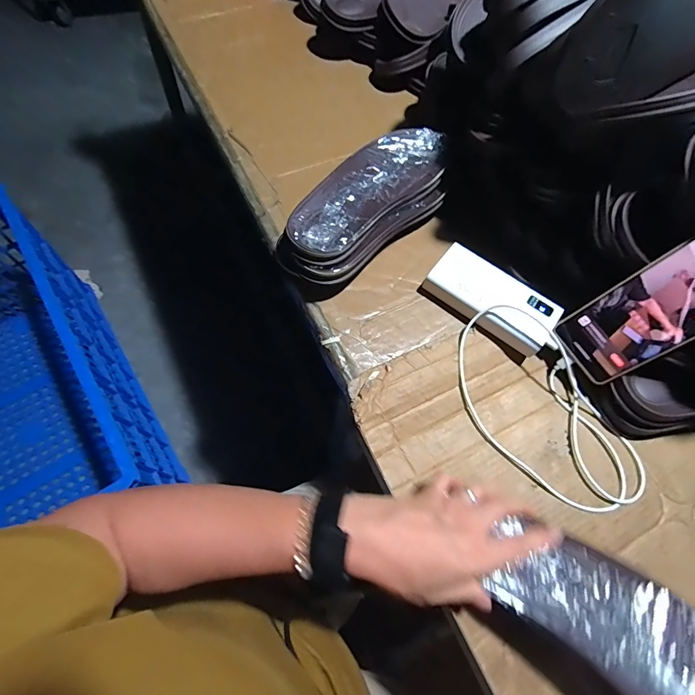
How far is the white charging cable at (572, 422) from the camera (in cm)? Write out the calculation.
Endpoints: (473, 315), (607, 513)
True size: about 25.4 cm
Size in pixels = sqrt((607 - 473)^2 + (513 - 315)^2) = 239 px
Focal length: about 380 px
Depth = focal length * true size / size in pixels = 380 * 25.4 / 239 = 40.4 cm
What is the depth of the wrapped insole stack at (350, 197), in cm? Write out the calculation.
Endpoints: (279, 262), (442, 135)
True size: about 24.8 cm
Size in pixels = sqrt((442 - 279)^2 + (262 - 135)^2) = 207 px
Depth = focal length * true size / size in pixels = 380 * 24.8 / 207 = 45.5 cm
